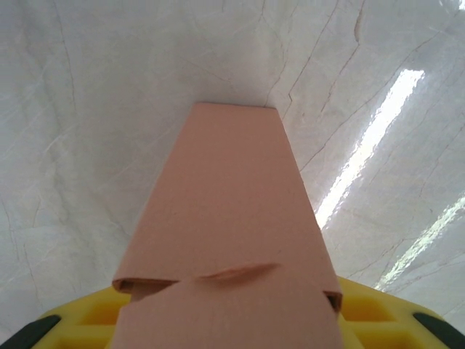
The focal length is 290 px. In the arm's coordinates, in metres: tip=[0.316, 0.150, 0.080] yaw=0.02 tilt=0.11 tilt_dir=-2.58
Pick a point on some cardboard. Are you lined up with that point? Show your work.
Cardboard: at (228, 205)
Going straight down, the gripper lands at: (244, 175)
Error right in the image ≈ 0.000 m
Error up in the image ≈ 0.032 m, after correcting for the viewing angle (in raw pixels, the point is below the landing spot)
Image right, in the arm's axes = (cos(yaw), sin(yaw)) = (cos(0.02), sin(0.02)) = (1.000, 0.020)
Image up, in the arm's axes = (-sin(yaw), cos(yaw)) = (-0.020, 1.000)
Move = error right · image right + error up · image up = 0.000 · (1.000, 0.020) + 0.032 · (-0.020, 1.000) = (-0.001, 0.032) m
Goal = tip + move = (0.316, 0.150) + (-0.001, 0.032) = (0.315, 0.182) m
Distance to move = √((-0.001)² + 0.032²) = 0.032 m
Lined up (within 0.02 m)? 0.032 ≥ 0.02, so no
